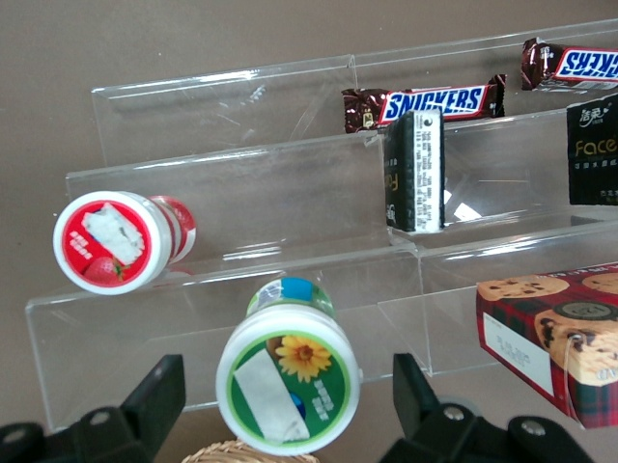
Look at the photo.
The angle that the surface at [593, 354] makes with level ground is 5 degrees.
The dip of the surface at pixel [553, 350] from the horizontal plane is 87 degrees.
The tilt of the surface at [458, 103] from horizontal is 4 degrees.
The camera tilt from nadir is 4 degrees.
